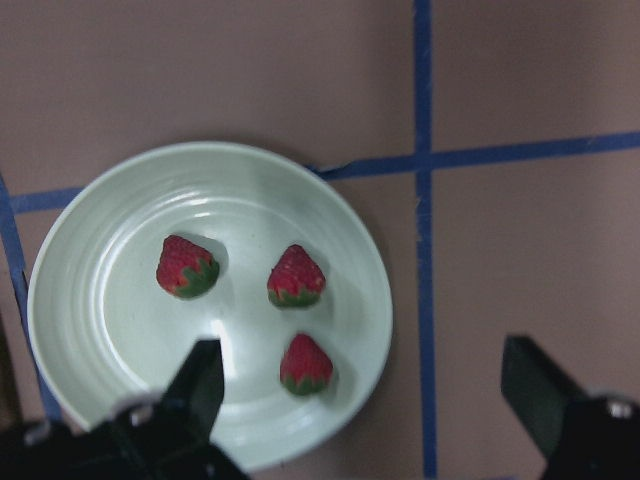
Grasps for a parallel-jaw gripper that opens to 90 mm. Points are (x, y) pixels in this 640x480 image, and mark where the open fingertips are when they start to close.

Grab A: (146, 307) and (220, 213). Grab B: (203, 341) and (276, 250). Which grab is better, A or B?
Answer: A

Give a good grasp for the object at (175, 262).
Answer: [[142, 235], [232, 292]]

